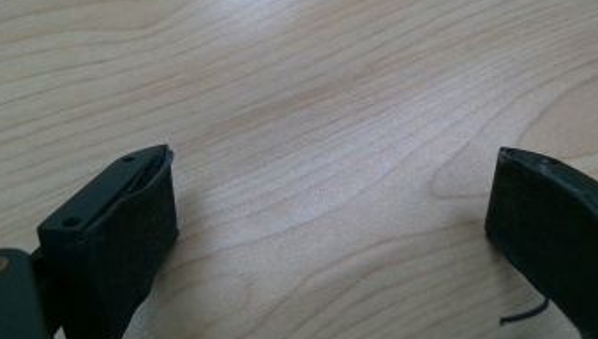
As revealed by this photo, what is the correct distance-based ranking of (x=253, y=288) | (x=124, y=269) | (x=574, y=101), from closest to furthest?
(x=124, y=269), (x=253, y=288), (x=574, y=101)

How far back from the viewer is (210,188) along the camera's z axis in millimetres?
108

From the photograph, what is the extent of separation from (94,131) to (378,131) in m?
0.09

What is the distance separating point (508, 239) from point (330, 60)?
7.5 centimetres

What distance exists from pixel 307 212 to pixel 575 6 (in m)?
0.13

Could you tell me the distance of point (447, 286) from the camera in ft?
0.32

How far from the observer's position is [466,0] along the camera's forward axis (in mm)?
139

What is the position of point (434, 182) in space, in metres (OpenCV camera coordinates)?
(0.038, 0.004, 0.109)

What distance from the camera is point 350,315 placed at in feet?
0.31

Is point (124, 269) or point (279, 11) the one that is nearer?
point (124, 269)

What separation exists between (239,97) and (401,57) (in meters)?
0.06

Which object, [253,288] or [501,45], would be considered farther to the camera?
[501,45]

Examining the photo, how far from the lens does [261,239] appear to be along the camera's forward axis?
0.334 ft

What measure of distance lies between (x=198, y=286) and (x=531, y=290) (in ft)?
0.28

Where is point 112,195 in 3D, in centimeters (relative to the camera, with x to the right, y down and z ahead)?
(-3.4, 0.5, 6.8)

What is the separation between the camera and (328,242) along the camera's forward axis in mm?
102

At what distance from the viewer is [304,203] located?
0.11 m

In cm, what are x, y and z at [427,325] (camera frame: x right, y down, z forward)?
(3.1, 3.8, 9.4)

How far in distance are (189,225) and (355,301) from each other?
48mm

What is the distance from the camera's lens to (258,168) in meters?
0.11

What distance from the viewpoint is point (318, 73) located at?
0.12 m

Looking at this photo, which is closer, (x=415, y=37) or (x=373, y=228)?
(x=373, y=228)

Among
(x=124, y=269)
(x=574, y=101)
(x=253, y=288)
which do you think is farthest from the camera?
(x=574, y=101)
